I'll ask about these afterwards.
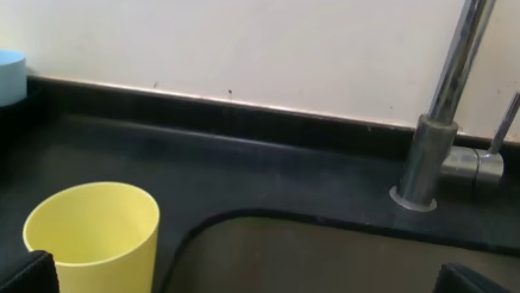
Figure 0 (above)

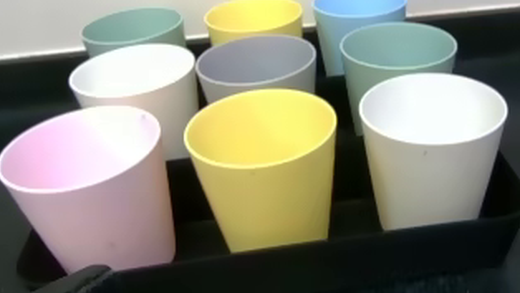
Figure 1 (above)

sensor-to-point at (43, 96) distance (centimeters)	51.3
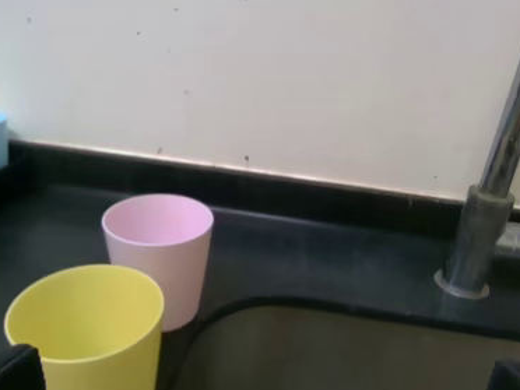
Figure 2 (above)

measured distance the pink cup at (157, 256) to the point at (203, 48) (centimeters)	24.5
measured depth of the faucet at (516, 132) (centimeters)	34.6
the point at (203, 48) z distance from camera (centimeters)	45.8
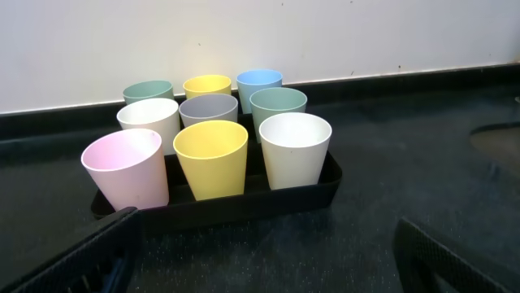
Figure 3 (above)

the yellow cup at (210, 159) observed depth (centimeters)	23.6
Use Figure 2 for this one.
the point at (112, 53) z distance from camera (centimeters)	47.6
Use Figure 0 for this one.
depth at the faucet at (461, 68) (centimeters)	35.1
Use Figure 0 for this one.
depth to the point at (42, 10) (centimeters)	47.5
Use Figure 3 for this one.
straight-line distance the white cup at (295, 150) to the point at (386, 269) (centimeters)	13.2
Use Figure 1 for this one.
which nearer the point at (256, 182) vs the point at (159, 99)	point at (256, 182)
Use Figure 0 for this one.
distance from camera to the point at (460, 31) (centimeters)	34.2
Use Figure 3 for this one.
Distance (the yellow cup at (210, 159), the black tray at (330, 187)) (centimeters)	12.7
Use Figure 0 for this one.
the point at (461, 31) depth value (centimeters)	34.0
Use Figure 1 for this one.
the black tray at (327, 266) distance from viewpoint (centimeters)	26.9
